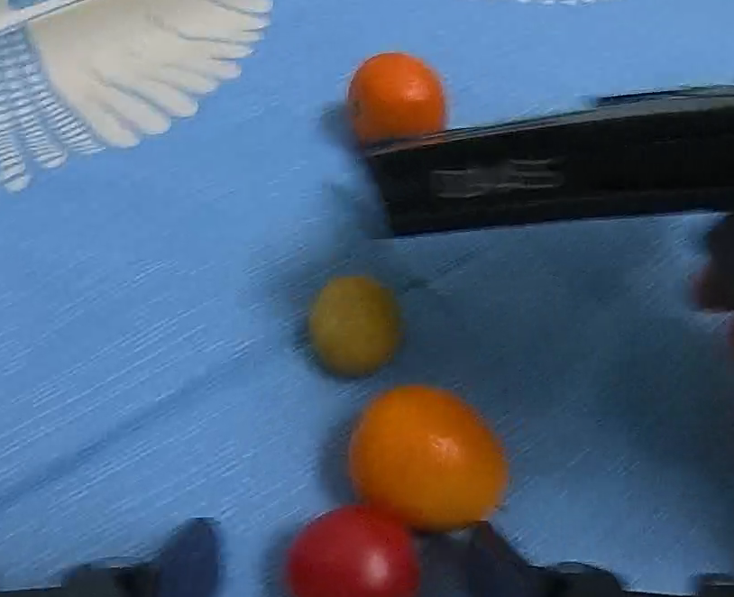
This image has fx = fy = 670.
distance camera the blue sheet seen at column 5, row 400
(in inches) Approximately 6.6 inches
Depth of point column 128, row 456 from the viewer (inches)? Approximately 6.4 inches
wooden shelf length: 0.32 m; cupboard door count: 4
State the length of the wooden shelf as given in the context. 0.32 m
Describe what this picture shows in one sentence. Four small round objects in red, orange and dull yellow lie on a blue cloth with a pale feather-like pattern, next to a long black object reaching in from the right.
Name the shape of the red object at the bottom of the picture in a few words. Round, like a ball
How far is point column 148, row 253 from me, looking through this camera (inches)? Approximately 7.9 inches
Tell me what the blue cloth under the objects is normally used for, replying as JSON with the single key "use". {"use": "covering a surface such as a bed or table"}
